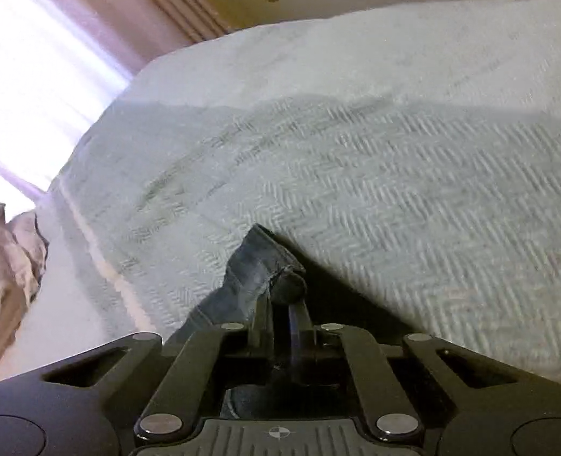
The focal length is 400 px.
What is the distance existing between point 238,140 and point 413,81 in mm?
243

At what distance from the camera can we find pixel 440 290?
232mm

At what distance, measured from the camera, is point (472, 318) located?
21.0 centimetres

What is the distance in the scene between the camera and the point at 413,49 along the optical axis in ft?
1.28

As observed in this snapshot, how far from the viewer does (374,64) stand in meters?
0.42

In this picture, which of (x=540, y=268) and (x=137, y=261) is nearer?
(x=540, y=268)

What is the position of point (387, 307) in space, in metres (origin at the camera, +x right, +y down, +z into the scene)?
(0.069, 0.052, 0.253)

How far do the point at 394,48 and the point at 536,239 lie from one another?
0.972ft

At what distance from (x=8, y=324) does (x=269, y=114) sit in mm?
774

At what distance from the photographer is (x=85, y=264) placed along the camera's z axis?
66.0cm

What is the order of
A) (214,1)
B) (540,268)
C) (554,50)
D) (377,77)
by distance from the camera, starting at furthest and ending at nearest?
(214,1), (377,77), (554,50), (540,268)

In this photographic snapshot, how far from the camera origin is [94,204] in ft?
2.60

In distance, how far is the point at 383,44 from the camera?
1.420ft

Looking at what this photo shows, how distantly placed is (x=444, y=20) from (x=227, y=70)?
41.6cm

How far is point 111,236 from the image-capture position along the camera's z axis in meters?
0.64

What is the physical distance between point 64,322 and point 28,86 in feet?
4.56

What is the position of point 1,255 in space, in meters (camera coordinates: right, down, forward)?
(-0.654, 0.077, 0.780)

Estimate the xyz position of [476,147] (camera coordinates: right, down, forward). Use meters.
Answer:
(0.149, -0.059, 0.276)

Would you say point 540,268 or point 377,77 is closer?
point 540,268

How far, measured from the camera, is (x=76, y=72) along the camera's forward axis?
1.57m

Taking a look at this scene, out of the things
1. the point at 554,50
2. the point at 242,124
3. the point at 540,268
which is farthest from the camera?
the point at 242,124

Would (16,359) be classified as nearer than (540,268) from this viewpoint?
No

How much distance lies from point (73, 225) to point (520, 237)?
87.1cm
